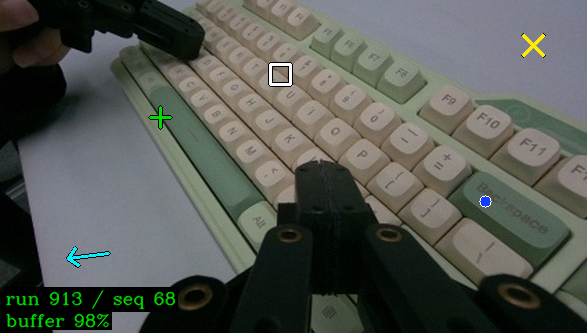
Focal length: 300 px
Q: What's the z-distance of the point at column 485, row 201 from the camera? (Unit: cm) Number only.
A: 11.4
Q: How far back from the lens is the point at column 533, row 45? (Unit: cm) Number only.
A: 19.5
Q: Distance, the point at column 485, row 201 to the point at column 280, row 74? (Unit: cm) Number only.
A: 13.0
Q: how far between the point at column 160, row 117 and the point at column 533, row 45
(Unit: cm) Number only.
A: 24.9
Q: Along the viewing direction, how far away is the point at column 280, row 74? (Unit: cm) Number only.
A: 18.7
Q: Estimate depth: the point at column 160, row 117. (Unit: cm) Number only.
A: 19.6
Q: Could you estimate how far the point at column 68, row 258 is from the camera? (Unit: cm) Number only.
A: 17.6
